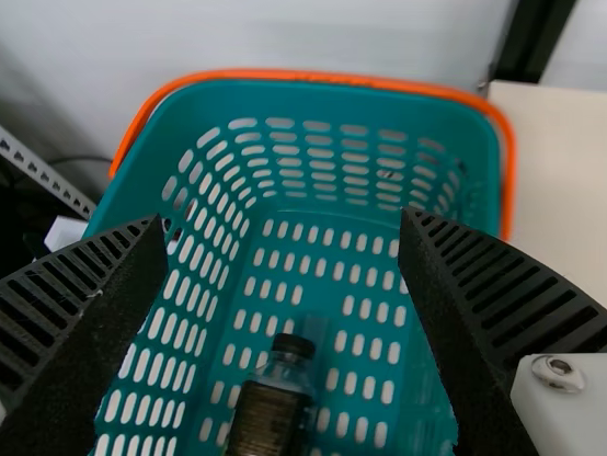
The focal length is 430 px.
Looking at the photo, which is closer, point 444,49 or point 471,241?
point 471,241

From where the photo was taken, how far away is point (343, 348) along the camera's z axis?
1.433 ft

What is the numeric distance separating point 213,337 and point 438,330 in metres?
0.38

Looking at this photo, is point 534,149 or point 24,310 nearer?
point 24,310

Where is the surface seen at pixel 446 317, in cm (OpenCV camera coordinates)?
(3.3, 2.0, 9.7)

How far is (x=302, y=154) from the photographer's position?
1.386 ft

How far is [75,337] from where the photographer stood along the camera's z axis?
87mm

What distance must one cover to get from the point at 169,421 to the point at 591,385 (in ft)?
1.30

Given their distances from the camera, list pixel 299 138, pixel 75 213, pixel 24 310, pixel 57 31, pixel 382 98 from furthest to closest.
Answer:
pixel 75 213 > pixel 57 31 > pixel 299 138 > pixel 382 98 > pixel 24 310

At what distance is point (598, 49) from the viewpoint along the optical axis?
0.36m

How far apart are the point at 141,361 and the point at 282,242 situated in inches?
8.03

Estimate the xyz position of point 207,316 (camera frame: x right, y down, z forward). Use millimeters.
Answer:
(-96, 88, 430)

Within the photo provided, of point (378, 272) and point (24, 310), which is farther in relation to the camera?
point (378, 272)

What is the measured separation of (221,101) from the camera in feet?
1.21

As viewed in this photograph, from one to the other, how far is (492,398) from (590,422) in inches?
0.67

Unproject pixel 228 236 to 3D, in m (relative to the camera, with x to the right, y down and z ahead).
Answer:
(-0.079, 0.009, 0.455)

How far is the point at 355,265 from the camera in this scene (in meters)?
0.47

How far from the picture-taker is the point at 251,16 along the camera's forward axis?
1.449 feet

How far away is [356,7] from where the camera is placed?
394 mm

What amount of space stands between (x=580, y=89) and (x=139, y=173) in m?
0.40

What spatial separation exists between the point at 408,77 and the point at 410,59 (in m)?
0.02

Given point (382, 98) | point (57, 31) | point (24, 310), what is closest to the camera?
point (24, 310)

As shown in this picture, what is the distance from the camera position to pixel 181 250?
14.94 inches
